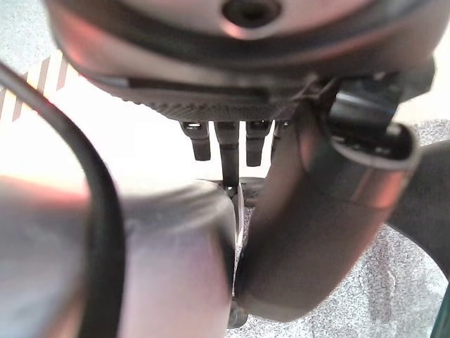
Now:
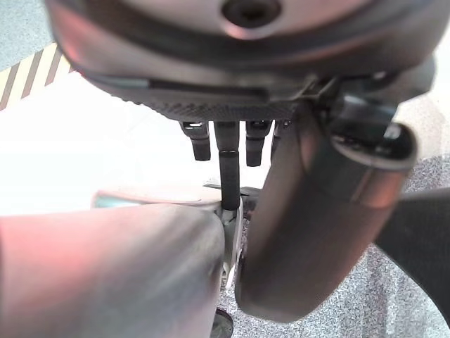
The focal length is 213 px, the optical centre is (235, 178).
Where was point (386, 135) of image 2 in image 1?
on the gripper
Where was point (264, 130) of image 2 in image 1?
on the gripper
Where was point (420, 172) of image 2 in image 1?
hidden
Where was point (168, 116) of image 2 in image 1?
on the gripper
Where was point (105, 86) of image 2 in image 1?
on the gripper
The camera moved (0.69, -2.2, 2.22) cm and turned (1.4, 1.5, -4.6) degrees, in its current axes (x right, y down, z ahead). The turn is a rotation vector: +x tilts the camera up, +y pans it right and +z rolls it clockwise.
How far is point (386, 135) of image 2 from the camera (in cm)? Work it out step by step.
In image 1: it moves with the camera, so can't triangulate
Depth by eye ≈ 5.5 cm
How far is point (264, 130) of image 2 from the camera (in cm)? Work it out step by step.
In image 1: it moves with the camera, so can't triangulate
Depth by eye ≈ 16.4 cm
